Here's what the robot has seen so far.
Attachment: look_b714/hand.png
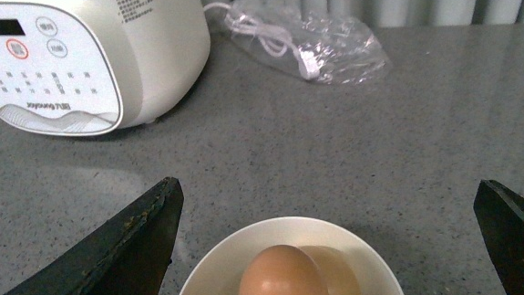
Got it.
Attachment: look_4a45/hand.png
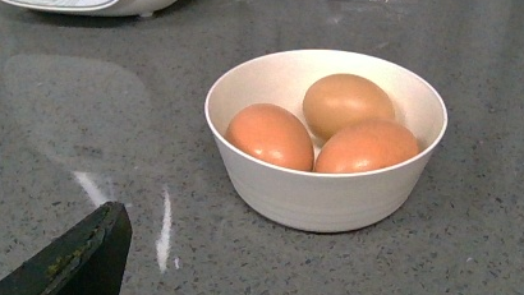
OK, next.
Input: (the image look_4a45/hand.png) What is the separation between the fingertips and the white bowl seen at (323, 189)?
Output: 110 millimetres
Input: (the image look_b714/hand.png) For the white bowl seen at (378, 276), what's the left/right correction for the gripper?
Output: 38 millimetres right
